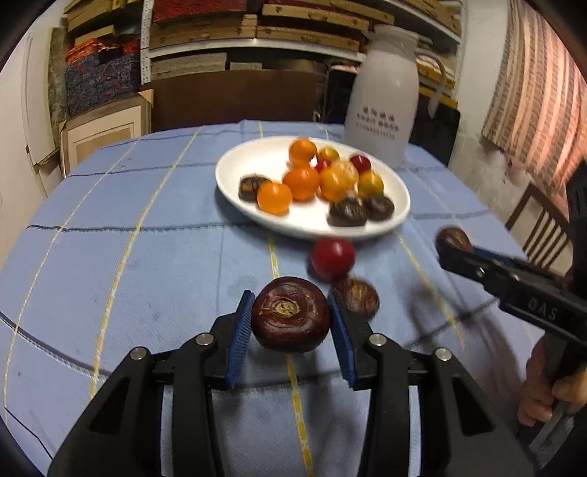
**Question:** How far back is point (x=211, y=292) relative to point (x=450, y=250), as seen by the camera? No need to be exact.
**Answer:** roughly 44 mm

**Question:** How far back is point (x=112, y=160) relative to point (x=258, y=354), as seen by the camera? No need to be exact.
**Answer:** roughly 212 mm

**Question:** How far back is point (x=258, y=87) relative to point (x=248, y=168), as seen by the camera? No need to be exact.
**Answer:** roughly 591 mm

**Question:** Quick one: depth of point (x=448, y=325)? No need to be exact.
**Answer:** roughly 167 mm

